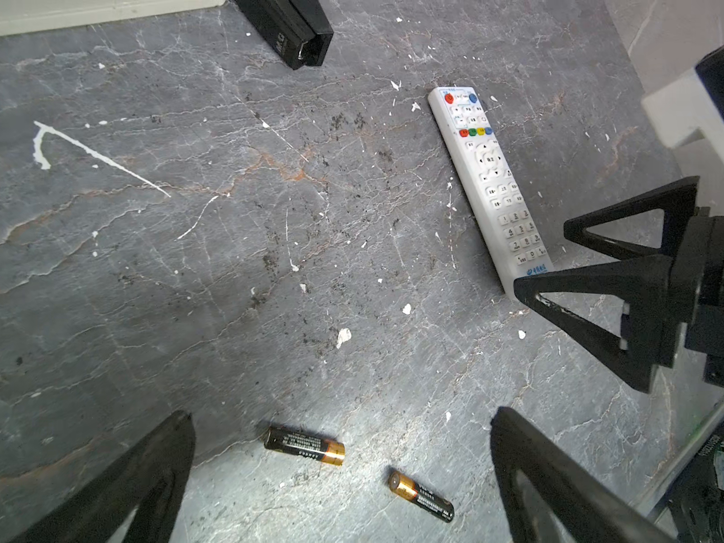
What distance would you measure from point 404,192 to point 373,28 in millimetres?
150

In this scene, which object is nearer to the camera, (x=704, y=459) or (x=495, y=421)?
(x=495, y=421)

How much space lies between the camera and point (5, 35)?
0.467ft

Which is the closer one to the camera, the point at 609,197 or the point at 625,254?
the point at 625,254

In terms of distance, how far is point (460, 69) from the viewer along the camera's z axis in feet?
1.016

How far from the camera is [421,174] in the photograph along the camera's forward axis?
0.832 ft

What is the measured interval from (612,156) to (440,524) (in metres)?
0.454

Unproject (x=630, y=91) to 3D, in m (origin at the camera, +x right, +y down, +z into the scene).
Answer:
(0.420, -0.266, 0.494)

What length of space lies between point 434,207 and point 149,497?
0.766ft

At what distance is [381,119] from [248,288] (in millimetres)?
167

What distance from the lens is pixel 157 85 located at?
17.2 centimetres

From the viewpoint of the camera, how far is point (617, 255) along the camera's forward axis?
260mm

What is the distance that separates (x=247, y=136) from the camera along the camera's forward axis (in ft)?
0.629

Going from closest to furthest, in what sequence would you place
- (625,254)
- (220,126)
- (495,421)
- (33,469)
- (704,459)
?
1. (495,421)
2. (33,469)
3. (220,126)
4. (625,254)
5. (704,459)

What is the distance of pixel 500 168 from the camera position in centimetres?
26.8

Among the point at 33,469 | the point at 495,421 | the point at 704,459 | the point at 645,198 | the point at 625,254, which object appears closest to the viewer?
the point at 495,421

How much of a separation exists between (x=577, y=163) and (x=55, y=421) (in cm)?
49.1

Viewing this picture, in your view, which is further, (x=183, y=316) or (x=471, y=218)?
(x=471, y=218)

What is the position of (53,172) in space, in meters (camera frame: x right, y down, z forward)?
(-0.156, -0.047, 0.142)

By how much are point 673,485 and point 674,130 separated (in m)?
0.322

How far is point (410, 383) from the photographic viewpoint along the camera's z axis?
209 millimetres

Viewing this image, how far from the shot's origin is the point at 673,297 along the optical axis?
14.9 centimetres

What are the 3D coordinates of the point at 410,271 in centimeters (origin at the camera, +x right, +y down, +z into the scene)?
(3.5, -0.1, 22.8)
